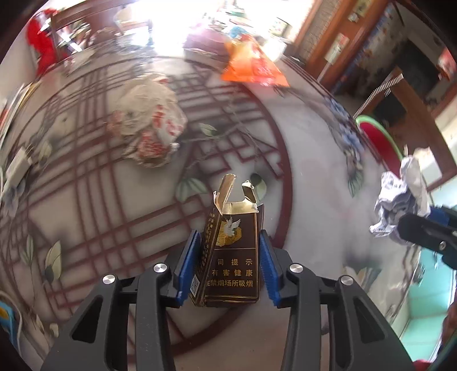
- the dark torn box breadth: 0.036m.
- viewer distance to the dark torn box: 0.103m.
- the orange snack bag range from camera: 0.206m.
